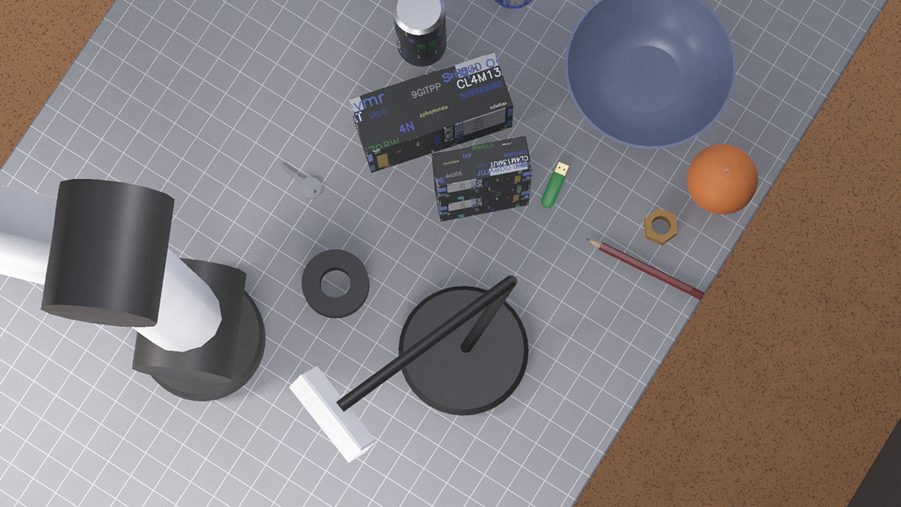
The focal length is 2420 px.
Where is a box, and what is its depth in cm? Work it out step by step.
Pixel: (432, 112)
Edge pixels: (359, 136), (506, 88)
Size in pixels = √((506 − 359)² + (136 − 88)²) = 155 px
Real size ≈ 15.9 cm
Distance = focal length × real size ÷ size in pixels = 2420 × 15.9 ÷ 155 = 248.2 cm
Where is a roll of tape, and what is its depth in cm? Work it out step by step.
Pixel: (326, 266)
Edge pixels: (301, 283), (369, 283)
Size in pixels = 369 − 301 = 68 px
Real size ≈ 7.0 cm
Distance = focal length × real size ÷ size in pixels = 2420 × 7.0 ÷ 68 = 249.1 cm
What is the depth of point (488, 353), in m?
2.500
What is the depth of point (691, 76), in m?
2.564
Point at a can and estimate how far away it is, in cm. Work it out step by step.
Pixel: (420, 30)
Edge pixels: (396, 34), (446, 31)
Size in pixels = √((446 − 396)² + (34 − 31)²) = 50 px
Real size ≈ 5.1 cm
Distance = focal length × real size ÷ size in pixels = 2420 × 5.1 ÷ 50 = 246.8 cm
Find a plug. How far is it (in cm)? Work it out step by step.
Pixel: (554, 185)
Edge pixels: (545, 207), (563, 164)
Size in pixels = √((563 − 545)² + (207 − 164)²) = 47 px
Real size ≈ 5.1 cm
Distance = focal length × real size ÷ size in pixels = 2420 × 5.1 ÷ 47 = 262.6 cm
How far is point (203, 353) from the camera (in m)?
2.353
